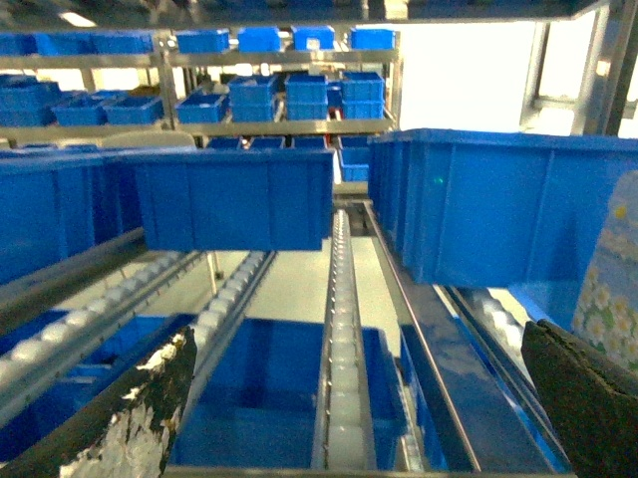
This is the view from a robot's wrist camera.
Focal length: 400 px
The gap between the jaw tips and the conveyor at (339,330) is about 32 cm.
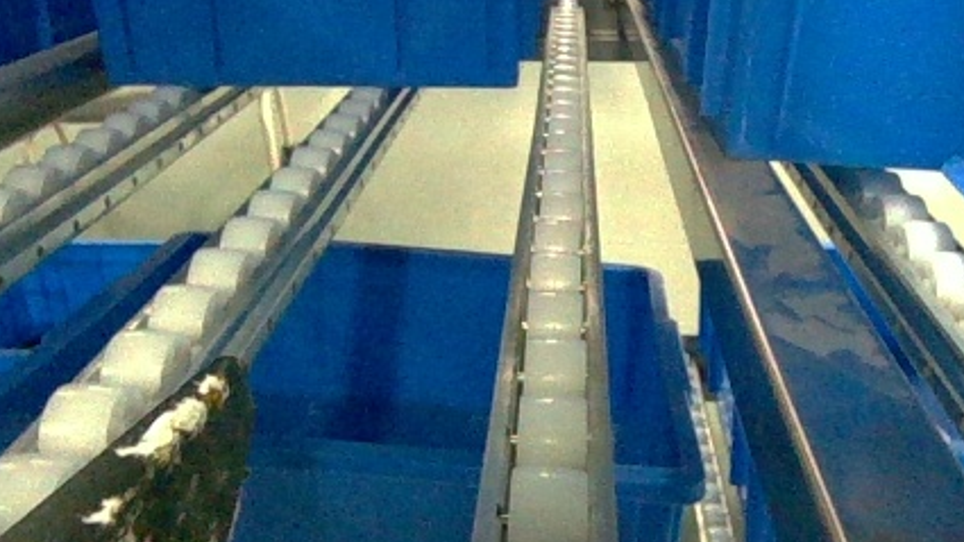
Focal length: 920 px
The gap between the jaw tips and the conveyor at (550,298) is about 27 cm.
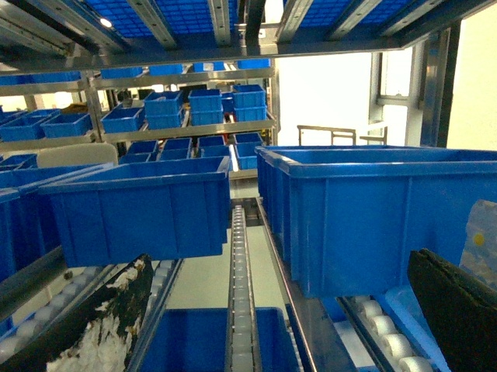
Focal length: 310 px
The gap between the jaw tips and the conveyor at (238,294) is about 41 cm.
